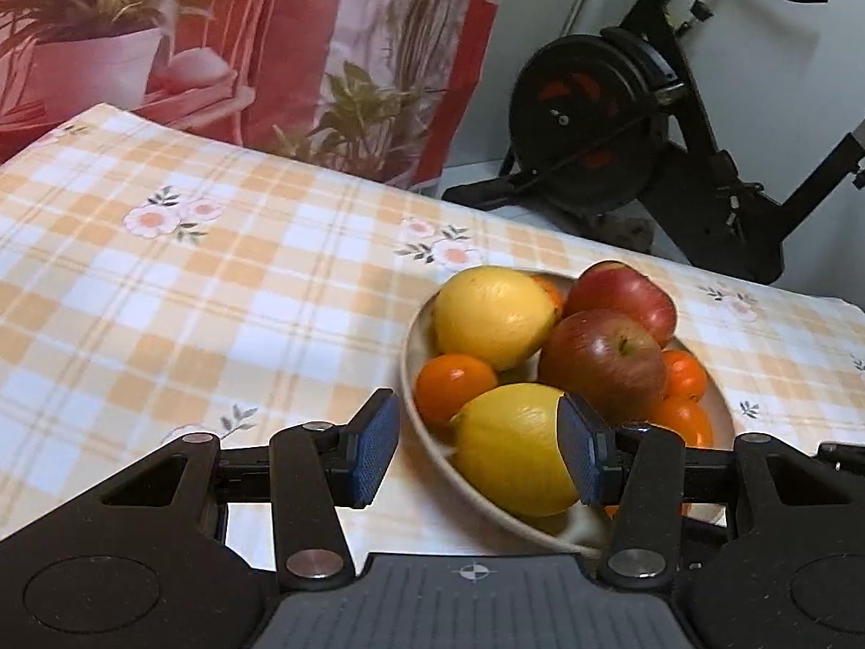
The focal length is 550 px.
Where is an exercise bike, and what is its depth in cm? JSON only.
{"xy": [594, 102], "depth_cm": 130.3}
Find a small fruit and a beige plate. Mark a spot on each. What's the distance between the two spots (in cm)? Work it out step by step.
Small fruit: pixel (451, 380), depth ≈ 24.3 cm
Beige plate: pixel (582, 528), depth ≈ 23.2 cm
Offset across the image ≈ 9.3 cm
Depth offset = 24.3 − 23.2 = 1.1 cm
Distance = √(offset across the image² + depth offset²) = √(9.3² + 1.1²) = 9.4 cm
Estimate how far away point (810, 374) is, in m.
0.41
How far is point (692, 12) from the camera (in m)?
1.09
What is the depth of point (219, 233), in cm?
32.8
